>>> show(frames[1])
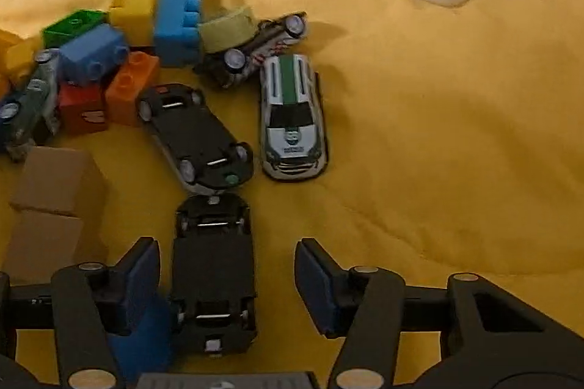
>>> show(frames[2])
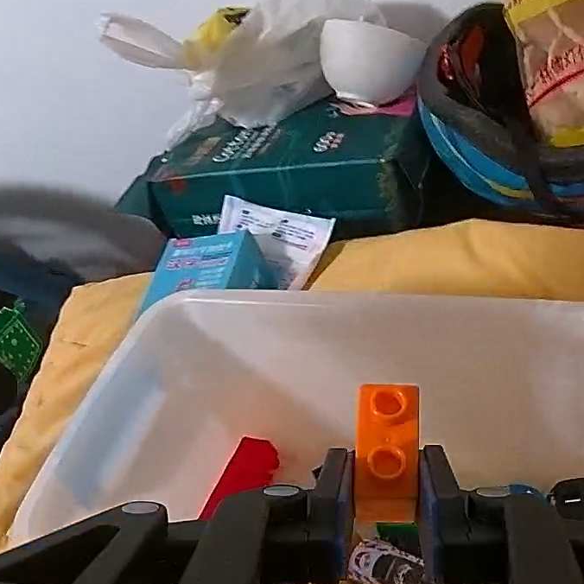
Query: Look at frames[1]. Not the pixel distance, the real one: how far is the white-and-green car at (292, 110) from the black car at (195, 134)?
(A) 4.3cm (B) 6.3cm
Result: (A) 4.3cm
